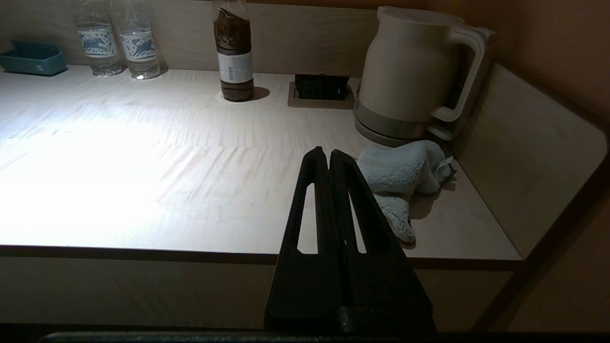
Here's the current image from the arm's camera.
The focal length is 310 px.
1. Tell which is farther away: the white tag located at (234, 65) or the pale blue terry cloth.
The white tag.
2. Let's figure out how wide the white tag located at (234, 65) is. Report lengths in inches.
2.3in.
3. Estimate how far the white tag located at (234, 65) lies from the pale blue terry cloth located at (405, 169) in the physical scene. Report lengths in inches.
14.8in.
